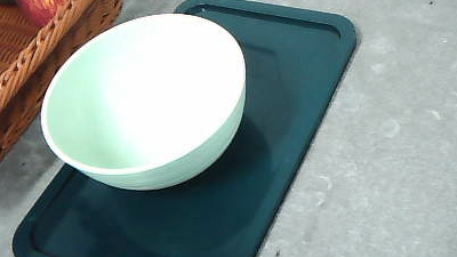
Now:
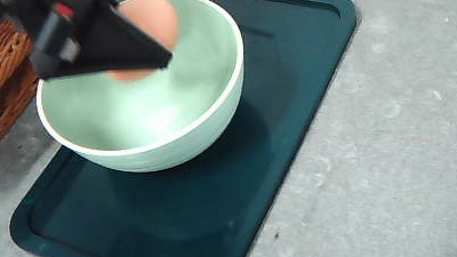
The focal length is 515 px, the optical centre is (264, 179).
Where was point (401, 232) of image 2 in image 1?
[401, 251]
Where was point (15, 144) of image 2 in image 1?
[18, 161]
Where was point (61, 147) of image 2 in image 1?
[63, 165]
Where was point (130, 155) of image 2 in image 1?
[132, 174]
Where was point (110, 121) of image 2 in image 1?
[112, 139]
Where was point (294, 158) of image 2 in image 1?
[294, 176]
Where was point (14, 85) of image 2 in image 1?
[19, 102]
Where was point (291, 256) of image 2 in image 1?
out of view
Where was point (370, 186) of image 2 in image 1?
[370, 205]
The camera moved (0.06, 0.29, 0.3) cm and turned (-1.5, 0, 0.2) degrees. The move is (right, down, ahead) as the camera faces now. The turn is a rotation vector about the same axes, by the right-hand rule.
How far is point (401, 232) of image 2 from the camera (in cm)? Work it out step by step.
Same point in image 1: (401, 251)
Lens distortion: small
Without the rotation = (401, 251) rotated by (1.5, 0, -0.2) degrees = (401, 237)
Parallax in y = 237 − 232 = 5 px, too small to triangulate
Depth ≈ 30.3 cm
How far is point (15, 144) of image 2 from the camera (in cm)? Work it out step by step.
Same point in image 1: (18, 161)
Lens distortion: small
Without the rotation = (18, 161) rotated by (1.5, 0, -0.2) degrees = (18, 148)
Parallax in y = 148 − 144 = 4 px, too small to triangulate
Depth ≈ 39.3 cm
